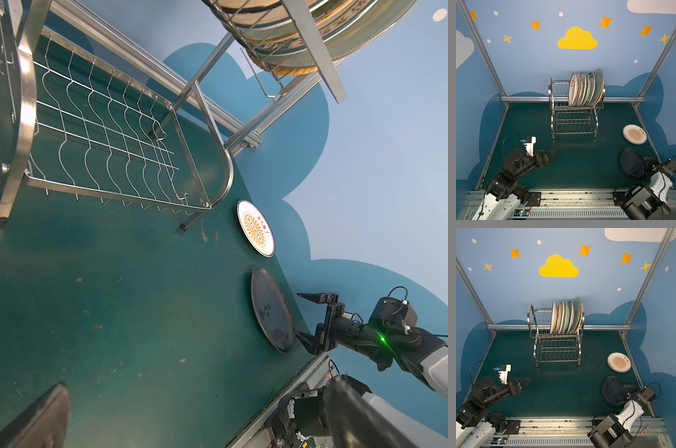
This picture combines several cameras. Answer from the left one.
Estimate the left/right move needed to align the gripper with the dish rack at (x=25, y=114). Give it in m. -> 0.139 left
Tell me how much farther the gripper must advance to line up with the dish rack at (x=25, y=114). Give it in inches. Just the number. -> 6.4
